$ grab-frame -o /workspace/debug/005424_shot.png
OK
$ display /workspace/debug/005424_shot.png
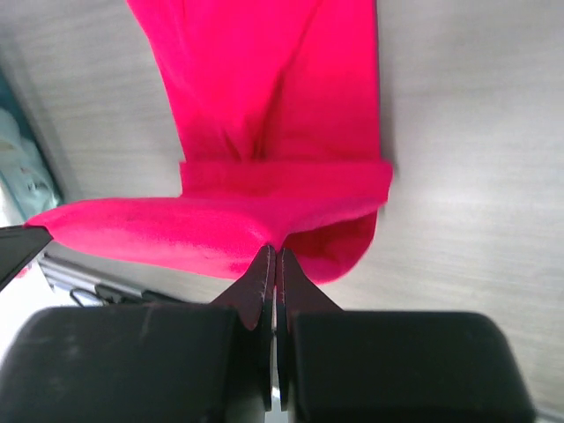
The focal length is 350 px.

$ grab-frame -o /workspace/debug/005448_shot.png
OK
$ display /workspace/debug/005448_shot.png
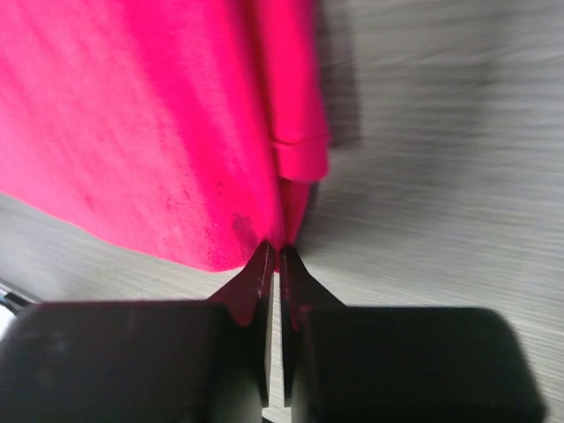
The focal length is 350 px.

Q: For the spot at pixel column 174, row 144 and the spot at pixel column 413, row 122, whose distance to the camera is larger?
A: spot at pixel column 174, row 144
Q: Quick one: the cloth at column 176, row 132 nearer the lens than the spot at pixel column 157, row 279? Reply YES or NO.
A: YES.
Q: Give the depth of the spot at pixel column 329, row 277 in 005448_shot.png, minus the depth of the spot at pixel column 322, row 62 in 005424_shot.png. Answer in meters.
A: -0.110
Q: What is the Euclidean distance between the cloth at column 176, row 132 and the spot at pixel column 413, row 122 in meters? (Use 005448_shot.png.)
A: 0.085
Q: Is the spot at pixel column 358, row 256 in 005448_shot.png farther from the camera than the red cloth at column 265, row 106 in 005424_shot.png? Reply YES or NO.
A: NO.
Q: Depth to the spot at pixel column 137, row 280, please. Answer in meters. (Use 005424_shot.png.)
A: 0.570
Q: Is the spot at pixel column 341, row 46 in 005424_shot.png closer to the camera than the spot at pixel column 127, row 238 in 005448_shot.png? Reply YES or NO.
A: NO.
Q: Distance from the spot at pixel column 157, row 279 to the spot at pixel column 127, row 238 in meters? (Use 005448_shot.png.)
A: 0.053
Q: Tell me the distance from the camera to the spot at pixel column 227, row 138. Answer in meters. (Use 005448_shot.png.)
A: 0.122
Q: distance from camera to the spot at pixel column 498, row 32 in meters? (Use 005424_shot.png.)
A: 0.209
